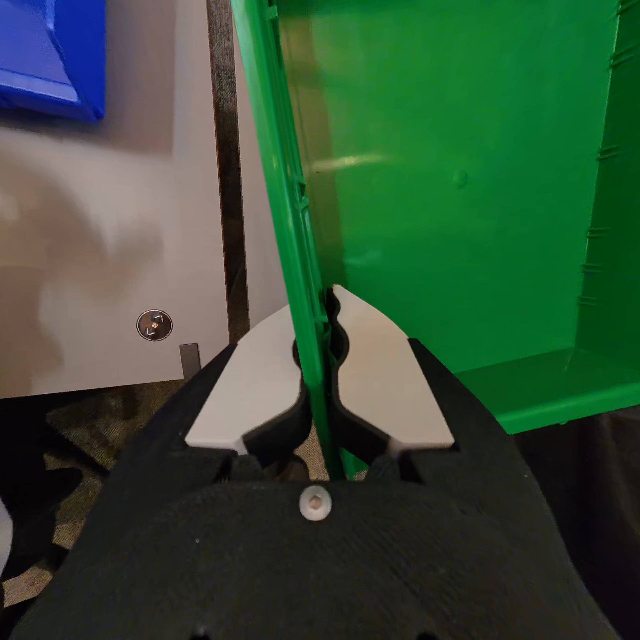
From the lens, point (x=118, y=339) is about 28.7 centimetres away.
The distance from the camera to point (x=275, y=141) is 7.2 centimetres.
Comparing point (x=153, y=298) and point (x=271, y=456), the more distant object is point (x=153, y=298).
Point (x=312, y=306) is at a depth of 9.4 centimetres.
